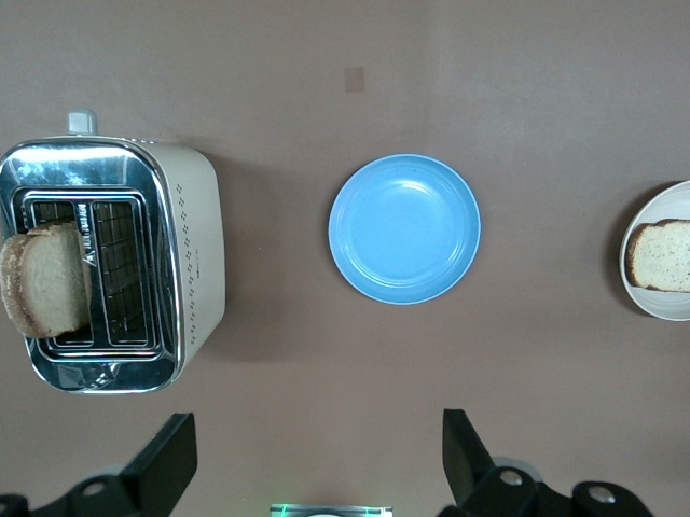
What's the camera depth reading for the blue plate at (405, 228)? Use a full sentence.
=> Along the camera's viewing axis, the blue plate at (405, 228) is 561 millimetres out.
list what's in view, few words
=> toaster, two bread slices, blue plate, white plate, black gripper fingers
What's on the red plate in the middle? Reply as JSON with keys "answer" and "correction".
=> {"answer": "nothing", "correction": "the plate in the middle is blue, not red"}
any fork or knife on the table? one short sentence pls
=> No, there's no fork or knife in view.
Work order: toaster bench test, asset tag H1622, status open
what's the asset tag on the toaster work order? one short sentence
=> The asset tag is H1622.
